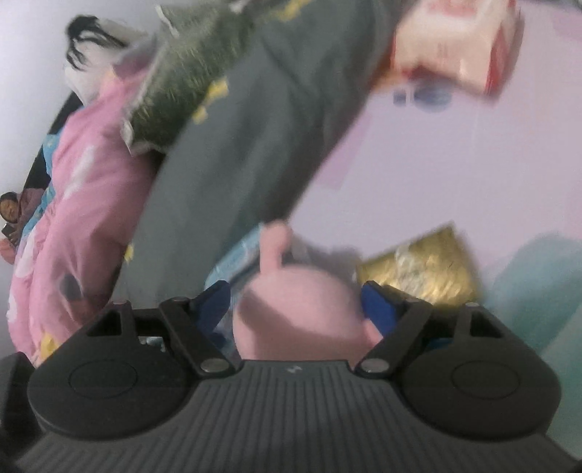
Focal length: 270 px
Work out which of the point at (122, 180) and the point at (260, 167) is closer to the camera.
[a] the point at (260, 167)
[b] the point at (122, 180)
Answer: a
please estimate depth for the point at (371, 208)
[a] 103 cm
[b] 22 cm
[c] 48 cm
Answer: b
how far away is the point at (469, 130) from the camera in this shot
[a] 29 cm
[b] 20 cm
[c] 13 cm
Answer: b
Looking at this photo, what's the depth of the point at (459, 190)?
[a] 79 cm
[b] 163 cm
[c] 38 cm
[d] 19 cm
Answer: d
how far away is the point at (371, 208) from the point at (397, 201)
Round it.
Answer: 2 cm
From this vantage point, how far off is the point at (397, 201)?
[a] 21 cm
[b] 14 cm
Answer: a
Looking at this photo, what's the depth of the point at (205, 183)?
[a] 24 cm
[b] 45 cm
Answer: a
